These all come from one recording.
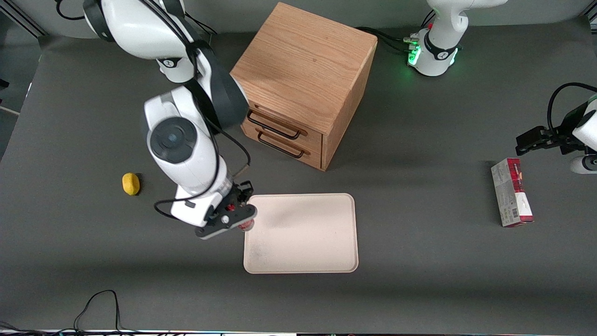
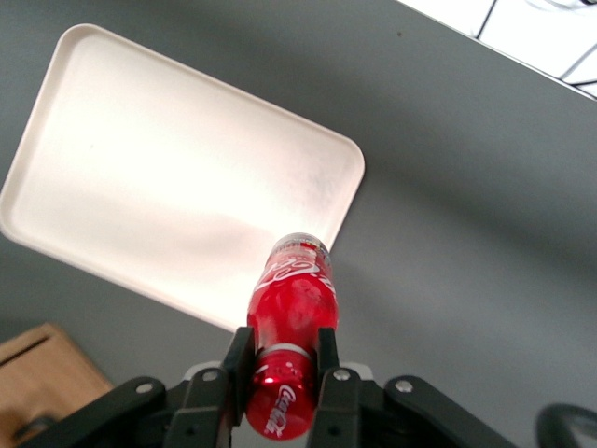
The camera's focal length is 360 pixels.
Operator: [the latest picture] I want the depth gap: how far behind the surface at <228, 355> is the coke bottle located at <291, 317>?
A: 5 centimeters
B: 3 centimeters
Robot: B
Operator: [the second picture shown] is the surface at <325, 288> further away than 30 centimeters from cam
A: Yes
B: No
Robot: B
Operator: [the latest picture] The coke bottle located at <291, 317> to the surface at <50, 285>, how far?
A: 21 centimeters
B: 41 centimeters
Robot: B
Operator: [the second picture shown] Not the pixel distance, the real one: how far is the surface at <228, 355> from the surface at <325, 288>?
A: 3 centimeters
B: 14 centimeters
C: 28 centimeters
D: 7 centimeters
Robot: D
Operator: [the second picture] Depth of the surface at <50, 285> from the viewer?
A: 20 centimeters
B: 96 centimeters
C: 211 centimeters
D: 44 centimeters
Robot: D
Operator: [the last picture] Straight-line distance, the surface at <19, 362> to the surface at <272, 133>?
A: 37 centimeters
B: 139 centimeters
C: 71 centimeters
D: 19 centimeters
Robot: A
